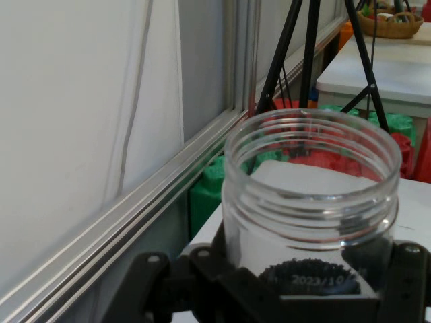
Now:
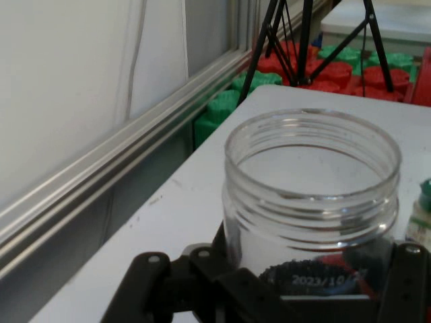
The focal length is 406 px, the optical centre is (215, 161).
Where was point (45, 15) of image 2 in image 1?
[33, 97]
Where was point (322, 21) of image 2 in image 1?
[318, 80]
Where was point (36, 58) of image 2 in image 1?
[21, 142]
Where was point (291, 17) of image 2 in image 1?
[287, 72]
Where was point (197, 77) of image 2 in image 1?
[193, 141]
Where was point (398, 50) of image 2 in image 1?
[397, 111]
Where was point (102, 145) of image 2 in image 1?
[89, 228]
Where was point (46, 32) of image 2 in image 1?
[34, 114]
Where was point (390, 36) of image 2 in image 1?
[390, 97]
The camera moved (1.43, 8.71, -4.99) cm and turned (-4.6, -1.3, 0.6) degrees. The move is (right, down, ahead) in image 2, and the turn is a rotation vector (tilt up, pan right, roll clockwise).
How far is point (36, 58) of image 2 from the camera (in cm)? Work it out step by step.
Match in image 1: (21, 142)
Lens distortion: small
With the camera's turn undone = (21, 142) rotated by (4.6, 1.3, -0.6) degrees = (31, 111)
Disparity in y = 111 - 58 = 53 px
Pixels from centre = 111 - 161 = -50 px
Depth = (focal length * move down - pixels from centre * move ahead) / disparity = (406 * 8.71 - (-50) * (-4.99)) / 53 = (3536.26 - 249.5) / 53 = 3286.76 / 53 = 62.0 cm
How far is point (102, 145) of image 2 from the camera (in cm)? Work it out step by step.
Match in image 1: (89, 228)
Lens distortion: small
With the camera's turn undone = (89, 228) rotated by (4.6, 1.3, -0.6) degrees = (101, 196)
Disparity in y = 196 - 145 = 51 px
Pixels from centre = 196 - 161 = 35 px
Depth = (focal length * move down - pixels from centre * move ahead) / disparity = (406 * 8.71 - 35 * (-4.99)) / 51 = (3536.26 - (-174.65)) / 51 = 3710.91 / 51 = 72.8 cm
